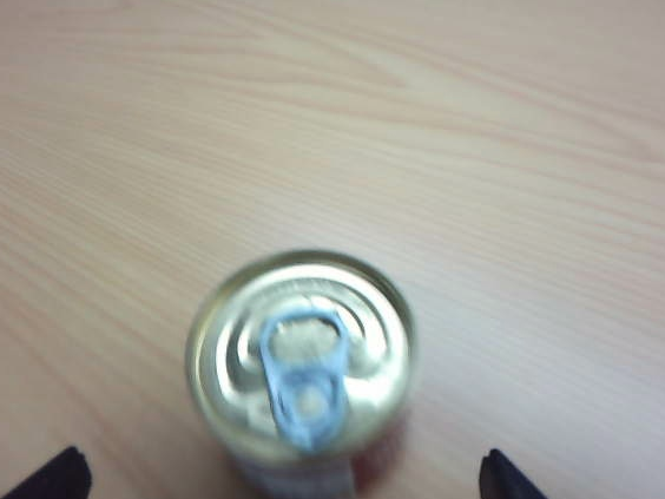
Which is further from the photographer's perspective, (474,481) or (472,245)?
(472,245)

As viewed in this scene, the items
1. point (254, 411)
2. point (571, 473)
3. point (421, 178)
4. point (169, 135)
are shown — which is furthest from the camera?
point (169, 135)

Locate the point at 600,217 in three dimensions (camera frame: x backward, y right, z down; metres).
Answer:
(-0.195, 0.098, -0.012)

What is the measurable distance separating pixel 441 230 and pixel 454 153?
43 mm

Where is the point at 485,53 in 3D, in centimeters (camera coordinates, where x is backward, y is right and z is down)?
(-27.0, 7.6, -9.7)

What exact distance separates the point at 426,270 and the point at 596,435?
0.233ft

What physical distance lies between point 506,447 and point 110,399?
11.6 cm

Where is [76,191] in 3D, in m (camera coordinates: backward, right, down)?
(-0.224, -0.106, -0.024)

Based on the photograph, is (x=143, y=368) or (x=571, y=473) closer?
(x=571, y=473)

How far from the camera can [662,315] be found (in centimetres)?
16.7

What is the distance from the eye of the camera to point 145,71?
0.921 ft

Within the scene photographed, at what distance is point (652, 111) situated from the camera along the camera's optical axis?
23.2 centimetres

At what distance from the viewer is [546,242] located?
0.190 metres

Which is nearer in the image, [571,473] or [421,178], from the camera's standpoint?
[571,473]

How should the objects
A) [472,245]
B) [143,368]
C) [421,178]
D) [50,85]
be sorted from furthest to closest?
1. [50,85]
2. [421,178]
3. [472,245]
4. [143,368]

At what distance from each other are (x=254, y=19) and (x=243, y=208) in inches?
5.91

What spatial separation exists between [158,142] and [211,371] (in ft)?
0.492

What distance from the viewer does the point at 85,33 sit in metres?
0.312

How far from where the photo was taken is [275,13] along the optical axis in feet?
1.020

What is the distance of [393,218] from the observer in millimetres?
202

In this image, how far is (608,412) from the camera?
0.149 meters

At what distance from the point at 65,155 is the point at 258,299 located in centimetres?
15.5

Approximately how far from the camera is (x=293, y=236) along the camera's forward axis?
0.200m
